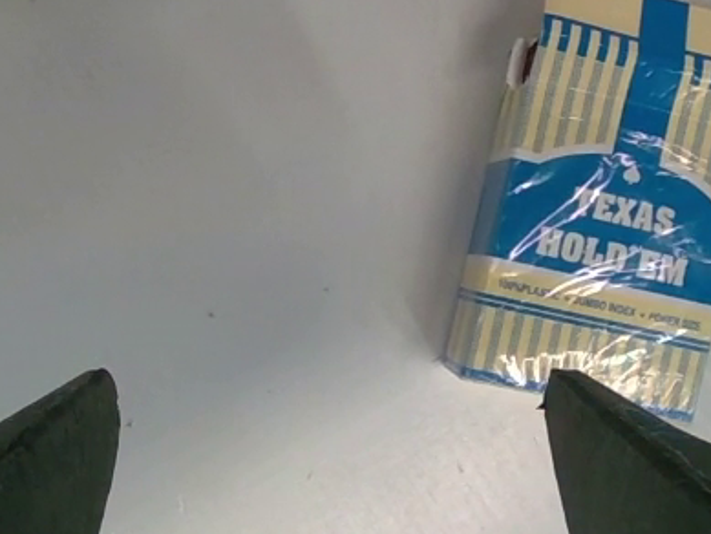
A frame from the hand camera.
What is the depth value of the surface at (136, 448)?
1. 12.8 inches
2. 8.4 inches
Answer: 2. 8.4 inches
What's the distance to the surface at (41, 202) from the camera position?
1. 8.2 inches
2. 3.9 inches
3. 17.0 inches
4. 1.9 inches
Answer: 1. 8.2 inches
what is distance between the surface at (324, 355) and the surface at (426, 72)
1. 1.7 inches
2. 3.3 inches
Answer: 2. 3.3 inches
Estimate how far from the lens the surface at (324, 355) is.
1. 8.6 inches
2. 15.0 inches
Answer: 1. 8.6 inches
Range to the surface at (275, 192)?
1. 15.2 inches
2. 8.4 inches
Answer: 2. 8.4 inches
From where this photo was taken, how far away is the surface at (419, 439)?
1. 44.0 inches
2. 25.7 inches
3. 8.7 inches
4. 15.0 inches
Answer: 3. 8.7 inches
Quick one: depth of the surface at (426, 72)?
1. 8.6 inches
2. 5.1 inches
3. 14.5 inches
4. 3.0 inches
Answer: 1. 8.6 inches
